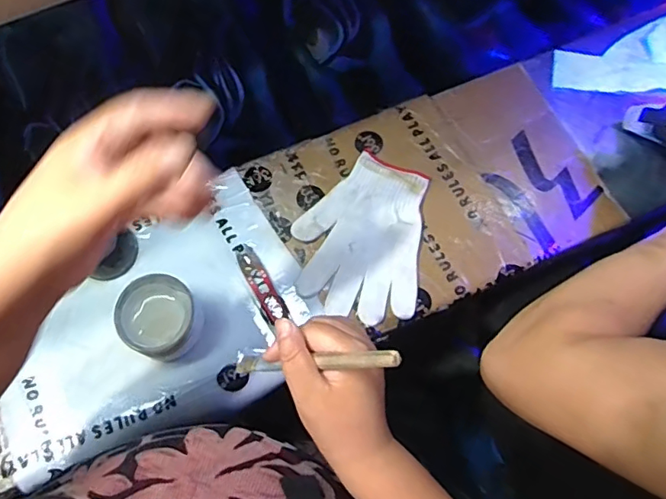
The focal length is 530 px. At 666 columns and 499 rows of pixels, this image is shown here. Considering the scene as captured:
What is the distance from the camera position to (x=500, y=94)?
2.261 ft

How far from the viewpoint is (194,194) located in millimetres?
327

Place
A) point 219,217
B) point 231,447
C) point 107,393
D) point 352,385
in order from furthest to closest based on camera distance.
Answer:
point 219,217, point 107,393, point 231,447, point 352,385

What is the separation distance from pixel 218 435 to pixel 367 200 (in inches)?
12.39

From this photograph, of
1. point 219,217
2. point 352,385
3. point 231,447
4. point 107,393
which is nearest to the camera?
point 352,385

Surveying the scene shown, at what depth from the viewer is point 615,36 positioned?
73.2cm

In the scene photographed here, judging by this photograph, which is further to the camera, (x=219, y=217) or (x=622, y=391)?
(x=219, y=217)

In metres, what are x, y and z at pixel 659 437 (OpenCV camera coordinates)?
(0.210, 0.122, 0.363)

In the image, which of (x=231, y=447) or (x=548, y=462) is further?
(x=548, y=462)

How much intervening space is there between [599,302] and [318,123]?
1.240ft

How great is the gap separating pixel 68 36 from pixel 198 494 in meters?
0.667

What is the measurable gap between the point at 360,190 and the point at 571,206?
0.245 meters

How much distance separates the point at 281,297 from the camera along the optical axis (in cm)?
58.5

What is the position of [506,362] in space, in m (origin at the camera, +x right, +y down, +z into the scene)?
(0.146, 0.097, 0.468)

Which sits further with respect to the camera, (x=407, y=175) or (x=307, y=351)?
(x=407, y=175)

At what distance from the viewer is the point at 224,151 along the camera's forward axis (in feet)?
2.188

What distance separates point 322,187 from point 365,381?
0.306m

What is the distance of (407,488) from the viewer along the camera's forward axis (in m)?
0.375

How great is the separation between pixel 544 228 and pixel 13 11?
0.561 metres

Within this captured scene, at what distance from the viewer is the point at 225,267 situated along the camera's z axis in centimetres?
59.1

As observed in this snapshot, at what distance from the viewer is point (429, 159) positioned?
657 millimetres

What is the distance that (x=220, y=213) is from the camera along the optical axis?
610mm

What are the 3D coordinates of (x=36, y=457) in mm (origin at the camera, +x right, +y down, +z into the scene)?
(-305, 214, 513)
